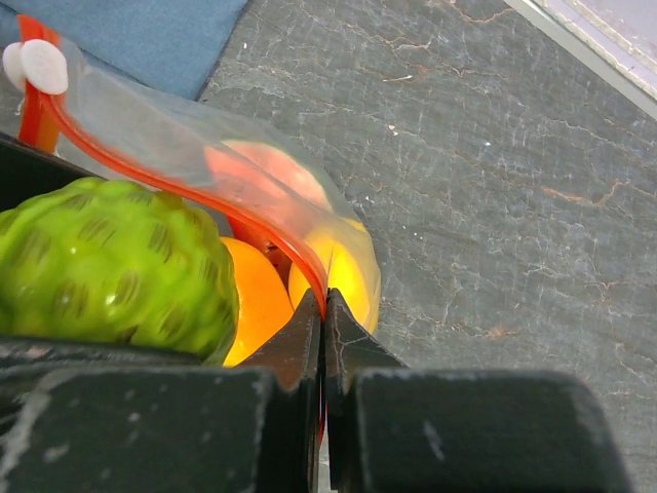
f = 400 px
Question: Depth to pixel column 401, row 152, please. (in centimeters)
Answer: 40.6 cm, roughly.

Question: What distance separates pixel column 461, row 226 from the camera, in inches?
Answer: Around 16.3 in.

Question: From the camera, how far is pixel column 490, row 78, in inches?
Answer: 17.2 in, roughly.

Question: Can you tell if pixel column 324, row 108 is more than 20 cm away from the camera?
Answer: yes

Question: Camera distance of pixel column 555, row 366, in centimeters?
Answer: 42.7 cm, roughly.

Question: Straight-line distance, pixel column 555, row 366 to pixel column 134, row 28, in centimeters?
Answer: About 52.8 cm, straight-line.

